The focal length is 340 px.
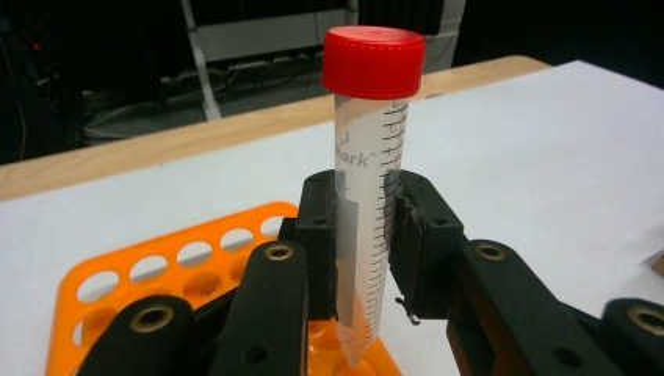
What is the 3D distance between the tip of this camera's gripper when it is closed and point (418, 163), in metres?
0.218

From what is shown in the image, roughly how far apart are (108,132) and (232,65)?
82.7 centimetres

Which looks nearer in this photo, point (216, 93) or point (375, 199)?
point (375, 199)

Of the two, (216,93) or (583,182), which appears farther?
(216,93)

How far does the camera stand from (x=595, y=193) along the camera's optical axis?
0.287 metres

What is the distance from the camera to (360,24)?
218.4 centimetres

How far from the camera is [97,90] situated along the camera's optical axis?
165.2cm

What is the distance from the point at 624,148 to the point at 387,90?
1.305 feet

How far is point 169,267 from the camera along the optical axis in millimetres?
171

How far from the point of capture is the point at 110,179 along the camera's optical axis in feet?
0.970

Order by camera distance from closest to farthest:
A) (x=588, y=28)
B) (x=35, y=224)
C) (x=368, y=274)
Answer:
1. (x=368, y=274)
2. (x=35, y=224)
3. (x=588, y=28)

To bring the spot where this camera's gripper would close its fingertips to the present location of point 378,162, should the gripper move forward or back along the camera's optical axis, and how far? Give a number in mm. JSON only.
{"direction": "back", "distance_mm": 45}

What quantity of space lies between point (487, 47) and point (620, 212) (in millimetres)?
1238

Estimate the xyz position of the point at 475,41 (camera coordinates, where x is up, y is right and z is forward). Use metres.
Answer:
(0.592, 0.576, 1.360)

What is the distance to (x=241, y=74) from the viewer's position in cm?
201.3

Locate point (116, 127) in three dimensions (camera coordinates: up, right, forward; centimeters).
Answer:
(28.2, -99.3, 155.8)

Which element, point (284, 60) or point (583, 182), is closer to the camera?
point (583, 182)

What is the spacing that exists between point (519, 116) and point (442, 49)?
2.252 metres

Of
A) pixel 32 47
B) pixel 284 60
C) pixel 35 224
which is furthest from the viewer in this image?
pixel 284 60

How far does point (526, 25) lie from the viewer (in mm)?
1127

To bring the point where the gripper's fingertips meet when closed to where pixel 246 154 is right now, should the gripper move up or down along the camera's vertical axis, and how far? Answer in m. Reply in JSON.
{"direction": "up", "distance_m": 0.040}

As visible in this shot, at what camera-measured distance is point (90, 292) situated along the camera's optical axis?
192 millimetres

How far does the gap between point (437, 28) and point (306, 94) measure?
1.288 meters

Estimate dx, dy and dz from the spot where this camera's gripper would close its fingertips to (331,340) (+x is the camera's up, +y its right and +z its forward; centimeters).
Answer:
(-5.7, -1.0, 3.0)

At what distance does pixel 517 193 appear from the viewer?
0.286 meters

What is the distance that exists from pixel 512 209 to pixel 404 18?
2.362 metres

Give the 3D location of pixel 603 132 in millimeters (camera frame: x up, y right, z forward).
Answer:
(60, 290, 360)
